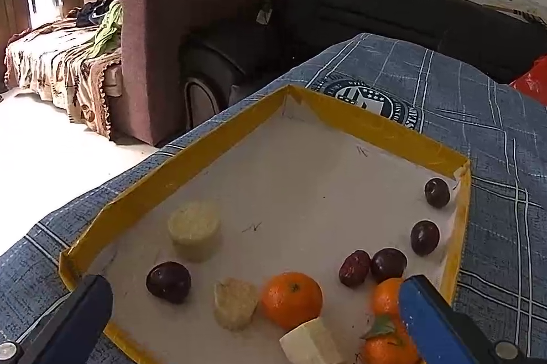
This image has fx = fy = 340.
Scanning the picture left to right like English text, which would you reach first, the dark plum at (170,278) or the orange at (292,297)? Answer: The dark plum
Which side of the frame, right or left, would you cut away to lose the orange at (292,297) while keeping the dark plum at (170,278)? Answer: Right
